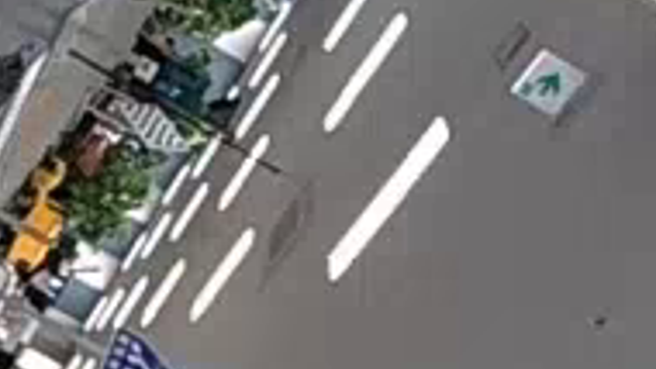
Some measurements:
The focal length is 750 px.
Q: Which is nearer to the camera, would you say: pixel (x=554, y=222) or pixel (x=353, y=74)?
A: pixel (x=554, y=222)
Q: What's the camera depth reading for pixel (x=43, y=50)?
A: 6.38 metres
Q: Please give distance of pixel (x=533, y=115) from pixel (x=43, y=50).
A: 4.49 metres
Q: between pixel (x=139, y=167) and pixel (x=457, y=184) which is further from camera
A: pixel (x=139, y=167)
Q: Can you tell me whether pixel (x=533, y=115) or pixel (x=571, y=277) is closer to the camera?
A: pixel (x=571, y=277)
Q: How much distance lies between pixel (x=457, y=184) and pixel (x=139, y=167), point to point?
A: 7.24 metres
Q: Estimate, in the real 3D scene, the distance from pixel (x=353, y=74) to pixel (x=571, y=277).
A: 4.78 metres
